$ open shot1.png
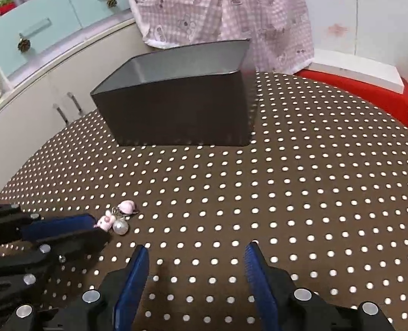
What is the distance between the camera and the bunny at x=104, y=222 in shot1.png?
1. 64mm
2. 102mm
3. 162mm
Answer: 3
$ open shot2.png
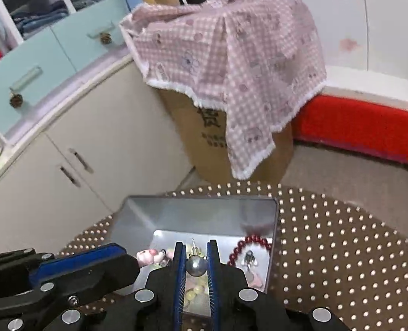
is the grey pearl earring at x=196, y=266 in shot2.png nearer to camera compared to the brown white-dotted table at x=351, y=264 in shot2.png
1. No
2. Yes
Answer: 2
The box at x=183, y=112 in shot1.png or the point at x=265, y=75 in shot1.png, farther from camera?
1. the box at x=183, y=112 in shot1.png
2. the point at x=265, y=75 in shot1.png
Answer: 2
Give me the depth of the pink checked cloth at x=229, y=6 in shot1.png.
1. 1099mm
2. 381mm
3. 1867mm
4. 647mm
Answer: 4
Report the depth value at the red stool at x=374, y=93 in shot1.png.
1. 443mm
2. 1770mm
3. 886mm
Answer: 3
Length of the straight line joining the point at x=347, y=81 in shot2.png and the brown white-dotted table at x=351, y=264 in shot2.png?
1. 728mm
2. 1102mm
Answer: 2
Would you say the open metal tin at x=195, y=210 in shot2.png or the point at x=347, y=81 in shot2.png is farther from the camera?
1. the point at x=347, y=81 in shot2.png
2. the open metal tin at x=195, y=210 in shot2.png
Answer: 1
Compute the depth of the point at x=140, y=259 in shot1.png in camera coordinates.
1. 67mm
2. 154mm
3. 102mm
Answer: 3
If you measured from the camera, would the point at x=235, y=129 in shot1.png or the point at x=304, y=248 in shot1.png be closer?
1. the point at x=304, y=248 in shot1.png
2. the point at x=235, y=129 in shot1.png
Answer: 1
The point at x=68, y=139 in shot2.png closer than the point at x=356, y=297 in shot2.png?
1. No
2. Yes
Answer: 1
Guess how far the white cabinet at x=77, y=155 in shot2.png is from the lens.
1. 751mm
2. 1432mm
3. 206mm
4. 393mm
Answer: 1
